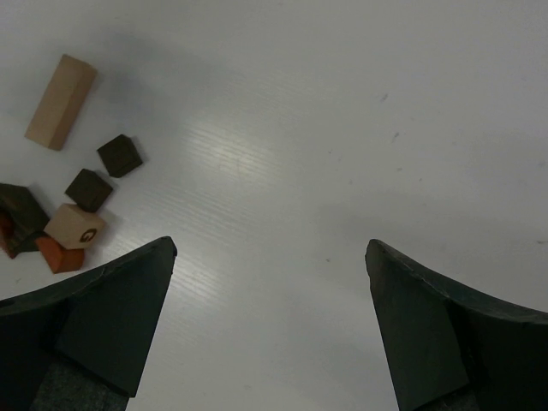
Prompt: how far do I still have to push forward to be even with the long tan block
In mm, please. Reply in plain English.
Response: Something like 192 millimetres.

Prompt: left or right of the gripper, the long tan block? Reply in plain English.
Response: left

Prompt: how much do we shift the wrist sideways to center the fingers on the marked tan cube
In mm, please. Reply in plain English.
Response: Close to 172 millimetres left.

Prompt: How far should I advance the hand so its fingertips are level with the marked tan cube? In mm, please. Reply in plain English.
Response: Something like 87 millimetres.

